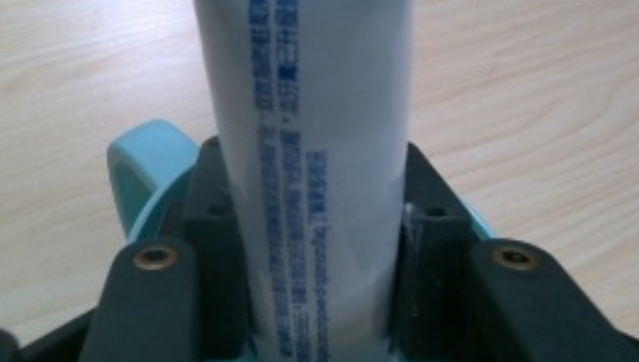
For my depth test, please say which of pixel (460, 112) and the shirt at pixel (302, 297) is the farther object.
The camera can't see the shirt from here.
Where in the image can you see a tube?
(312, 93)
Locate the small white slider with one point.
I can't spot any small white slider.
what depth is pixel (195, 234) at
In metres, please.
Approximately 0.075 meters.
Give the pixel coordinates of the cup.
(146, 168)
